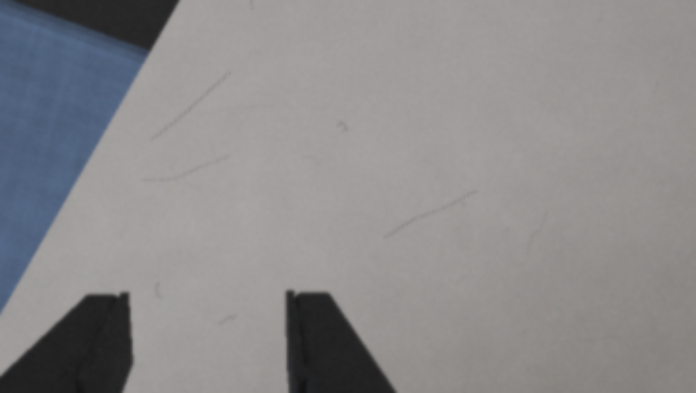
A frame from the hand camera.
- Could you estimate how far point <208, 64> is from the camera? Give it in mm. Number only.
= 180
- Could you estimate how far point <445, 257> is from the camera? Give it in mm. Number only.
= 200
- i need the depth for point <254, 249>
Give it in mm. Number only.
= 193
- Can you tell how far point <435, 122> is from the camera? Give it in mm. Number only.
= 190
- If I'm looking through this camera, how far away is point <220, 266>? Give it in mm. Number only.
= 194
- what is distance of point <393, 264> to the camera
Give it in mm. Number only.
= 199
- What's the range from the camera to point <387, 151>? Give it in mm. Number only.
= 191
